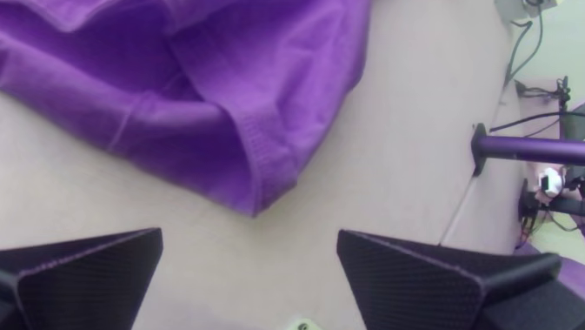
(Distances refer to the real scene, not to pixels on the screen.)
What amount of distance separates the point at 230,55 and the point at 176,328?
0.161 meters

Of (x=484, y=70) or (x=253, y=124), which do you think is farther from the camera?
(x=484, y=70)

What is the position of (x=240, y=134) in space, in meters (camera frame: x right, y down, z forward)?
(-0.021, -0.012, 0.120)

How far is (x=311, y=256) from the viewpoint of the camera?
20.1 cm

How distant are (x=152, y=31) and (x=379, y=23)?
7.04 inches

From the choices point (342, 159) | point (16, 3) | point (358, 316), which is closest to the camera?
point (16, 3)

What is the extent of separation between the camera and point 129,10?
0.098 metres

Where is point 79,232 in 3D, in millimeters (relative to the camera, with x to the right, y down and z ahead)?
(-107, 36, 122)

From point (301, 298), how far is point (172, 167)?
132mm

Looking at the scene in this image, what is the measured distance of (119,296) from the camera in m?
0.070

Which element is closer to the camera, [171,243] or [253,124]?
[253,124]

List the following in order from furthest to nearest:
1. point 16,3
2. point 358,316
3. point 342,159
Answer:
point 358,316 → point 342,159 → point 16,3

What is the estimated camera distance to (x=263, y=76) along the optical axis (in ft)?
0.466

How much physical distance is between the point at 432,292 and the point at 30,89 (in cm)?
16.4

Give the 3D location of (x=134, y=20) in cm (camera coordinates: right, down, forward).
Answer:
(-6.9, -6.6, 11.0)

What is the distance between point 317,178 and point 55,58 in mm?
167

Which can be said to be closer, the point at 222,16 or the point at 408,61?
the point at 222,16

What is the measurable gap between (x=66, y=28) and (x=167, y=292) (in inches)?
5.91

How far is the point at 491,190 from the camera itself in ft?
1.261

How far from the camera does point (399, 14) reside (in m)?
0.238

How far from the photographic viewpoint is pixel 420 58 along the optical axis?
255 mm

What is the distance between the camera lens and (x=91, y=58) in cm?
11.1

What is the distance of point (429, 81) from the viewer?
0.870ft
